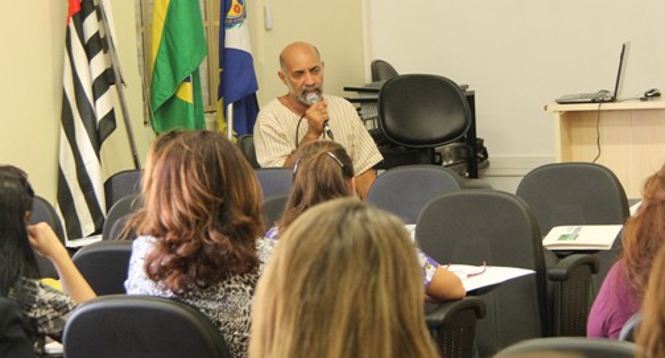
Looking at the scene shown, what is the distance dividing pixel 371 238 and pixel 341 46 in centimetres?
820

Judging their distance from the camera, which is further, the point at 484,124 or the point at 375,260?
the point at 484,124

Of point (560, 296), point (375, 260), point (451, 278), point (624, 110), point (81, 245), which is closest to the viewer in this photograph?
point (375, 260)

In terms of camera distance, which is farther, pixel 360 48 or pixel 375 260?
pixel 360 48

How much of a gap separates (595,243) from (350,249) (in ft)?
9.30

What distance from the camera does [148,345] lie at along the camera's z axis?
2.59 metres

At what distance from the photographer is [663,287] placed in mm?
1603

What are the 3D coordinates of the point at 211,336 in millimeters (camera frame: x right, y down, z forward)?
(-273, 355, 2558)

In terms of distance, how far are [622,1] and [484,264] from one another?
5771 mm

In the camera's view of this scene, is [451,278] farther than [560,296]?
No

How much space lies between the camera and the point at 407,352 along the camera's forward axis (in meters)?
1.52

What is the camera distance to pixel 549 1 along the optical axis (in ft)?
30.8

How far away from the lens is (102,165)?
6352mm

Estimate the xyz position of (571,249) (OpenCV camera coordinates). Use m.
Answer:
(0.89, 0.26, 4.23)

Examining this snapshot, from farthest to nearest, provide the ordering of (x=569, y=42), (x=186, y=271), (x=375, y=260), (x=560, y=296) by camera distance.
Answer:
1. (x=569, y=42)
2. (x=560, y=296)
3. (x=186, y=271)
4. (x=375, y=260)

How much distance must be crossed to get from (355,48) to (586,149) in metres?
3.13

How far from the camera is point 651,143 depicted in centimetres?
719

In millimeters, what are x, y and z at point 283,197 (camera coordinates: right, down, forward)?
(-194, 72, 4421)

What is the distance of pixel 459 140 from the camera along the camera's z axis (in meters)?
8.75

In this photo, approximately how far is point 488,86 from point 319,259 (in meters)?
8.33

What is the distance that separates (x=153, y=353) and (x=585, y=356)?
1.00 metres

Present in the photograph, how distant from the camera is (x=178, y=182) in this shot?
2.82 meters

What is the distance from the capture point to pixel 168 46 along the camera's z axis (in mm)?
6956
